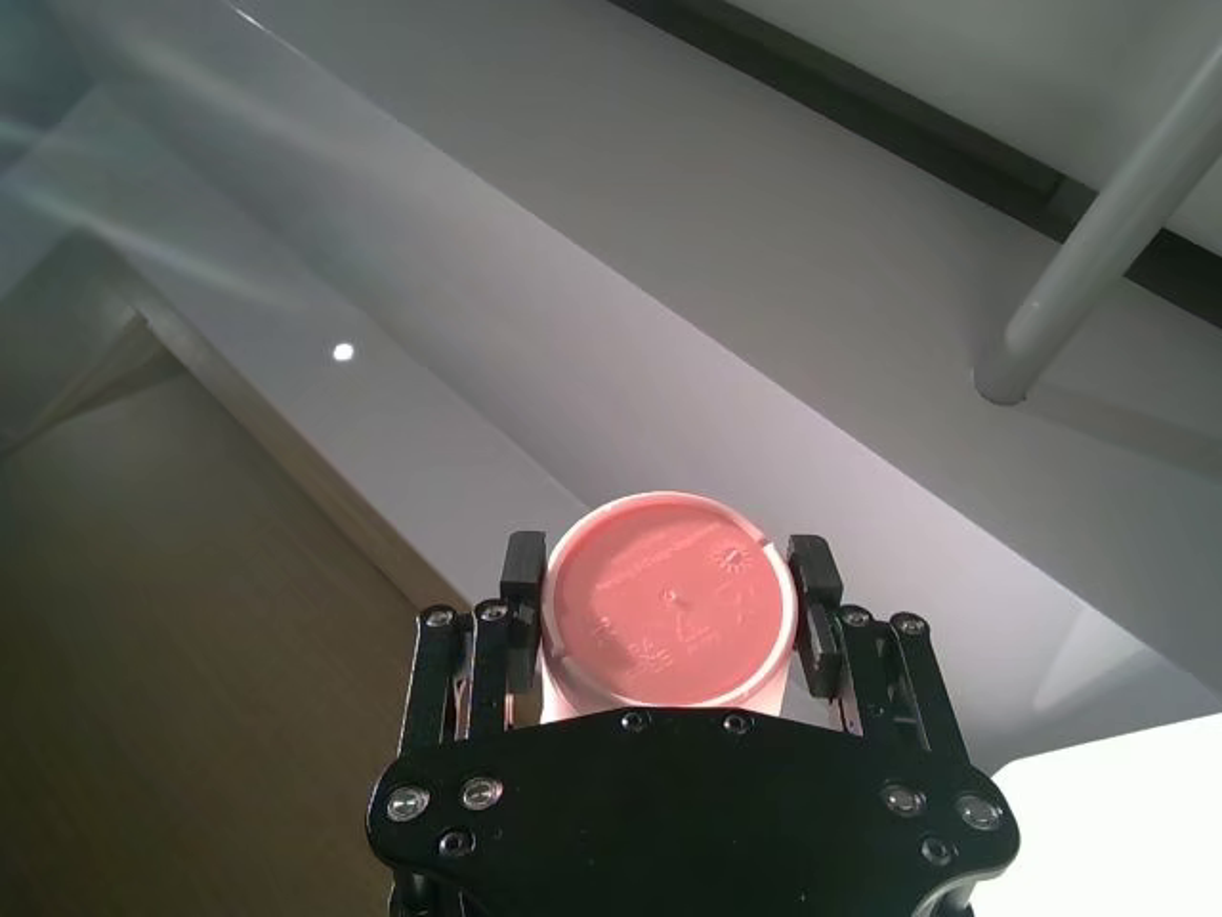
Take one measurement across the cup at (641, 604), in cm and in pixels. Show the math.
Physical size: about 5.4 cm
Endpoints: (543, 608), (797, 599)
Apparent size = sqrt((797 - 543)^2 + (608 - 599)^2) = 254 px
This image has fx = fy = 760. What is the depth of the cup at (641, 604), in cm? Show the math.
Depth = focal length * physical size / apparent size = 760 * 5.4 / 254 = 16.2 cm
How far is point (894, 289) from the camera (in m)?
0.742
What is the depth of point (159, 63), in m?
1.345
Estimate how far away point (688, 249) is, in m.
0.766
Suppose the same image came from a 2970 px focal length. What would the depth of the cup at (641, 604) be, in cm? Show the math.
Depth = focal length * physical size / apparent size = 2970 * 5.4 / 254 = 63.1 cm
